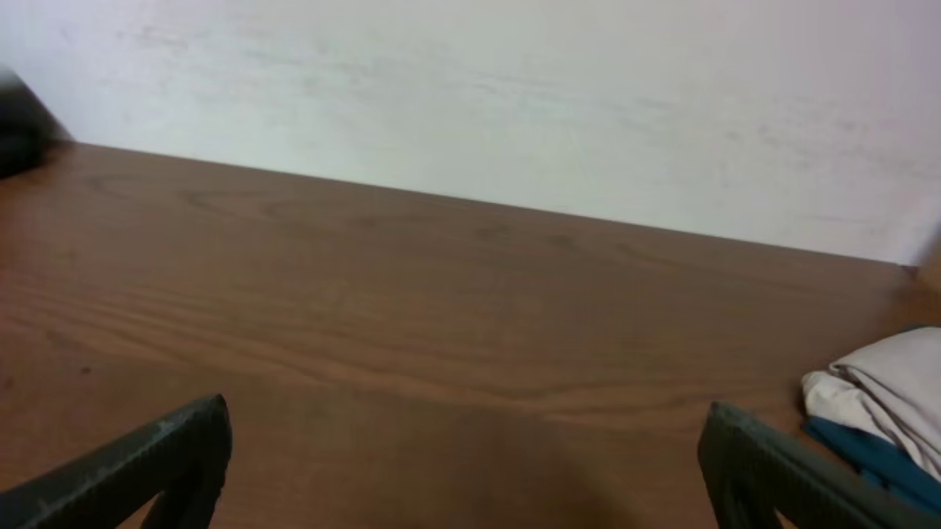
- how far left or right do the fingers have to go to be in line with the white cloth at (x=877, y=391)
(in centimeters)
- 27.4 centimeters to the right
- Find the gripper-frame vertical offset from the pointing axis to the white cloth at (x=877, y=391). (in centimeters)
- 13.9 centimeters down
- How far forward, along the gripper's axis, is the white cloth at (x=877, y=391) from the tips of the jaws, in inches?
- Approximately 7.2 inches
